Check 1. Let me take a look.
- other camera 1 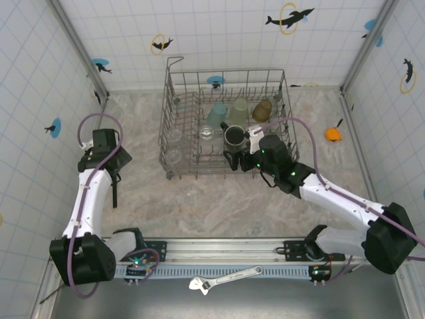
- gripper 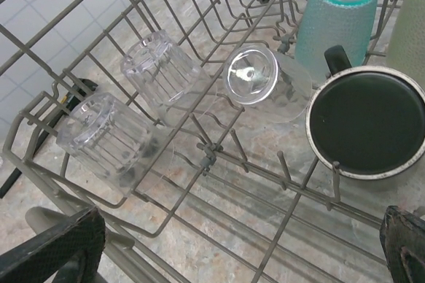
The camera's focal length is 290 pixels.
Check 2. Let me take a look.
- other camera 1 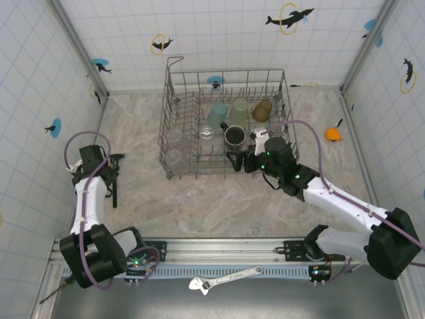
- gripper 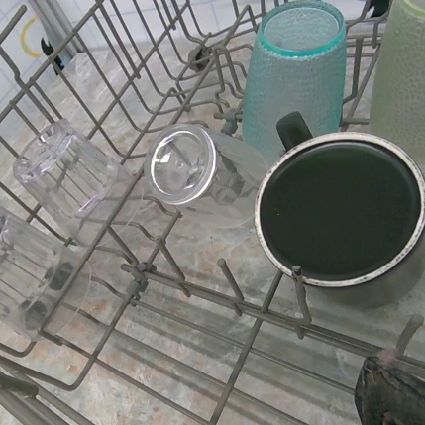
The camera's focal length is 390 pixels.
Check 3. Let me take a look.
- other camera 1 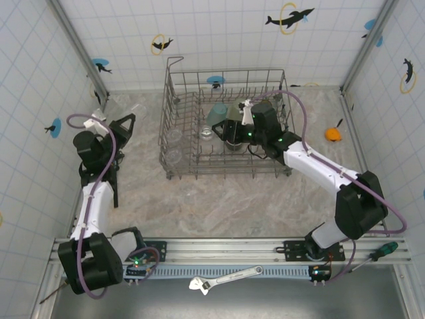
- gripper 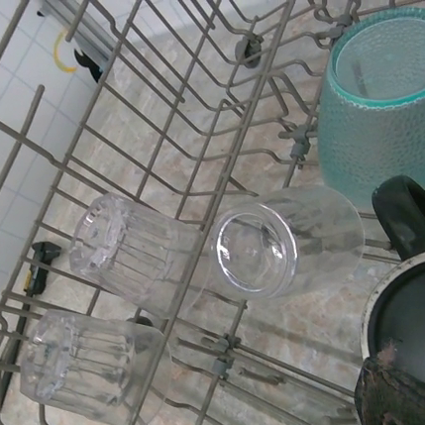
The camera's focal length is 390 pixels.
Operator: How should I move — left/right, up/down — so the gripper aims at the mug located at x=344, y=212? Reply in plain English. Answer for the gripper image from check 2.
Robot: Aligning the claw with the mug located at x=344, y=212 in the gripper frame takes 86 millimeters to the right and 2 millimeters up.
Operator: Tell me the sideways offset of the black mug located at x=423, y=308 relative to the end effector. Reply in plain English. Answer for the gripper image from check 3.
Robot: The left/right displacement of the black mug located at x=423, y=308 relative to the tool tip is 99 millimeters to the right.
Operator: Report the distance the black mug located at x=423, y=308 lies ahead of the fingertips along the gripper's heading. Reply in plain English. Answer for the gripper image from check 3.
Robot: Along the gripper's pointing direction, the black mug located at x=423, y=308 lies ahead of the fingertips by 52 millimeters.
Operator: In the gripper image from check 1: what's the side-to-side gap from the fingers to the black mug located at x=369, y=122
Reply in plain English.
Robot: Taken left-right from the claw, the black mug located at x=369, y=122 is located 86 millimeters to the right.
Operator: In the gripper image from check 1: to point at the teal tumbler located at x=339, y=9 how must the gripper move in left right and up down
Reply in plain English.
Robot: The planar move that aligns the end effector with the teal tumbler located at x=339, y=9 is 83 millimeters to the right and 51 millimeters up.
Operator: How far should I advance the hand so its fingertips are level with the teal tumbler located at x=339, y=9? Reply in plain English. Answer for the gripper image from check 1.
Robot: Looking down the gripper's axis, the fingertips are behind the teal tumbler located at x=339, y=9 by 189 millimeters.
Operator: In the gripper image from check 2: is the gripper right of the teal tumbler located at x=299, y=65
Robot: no
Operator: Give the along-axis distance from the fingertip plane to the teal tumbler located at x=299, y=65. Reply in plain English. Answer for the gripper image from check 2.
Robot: Only counting the approach direction, the teal tumbler located at x=299, y=65 is forward of the fingertip plane by 194 millimeters.
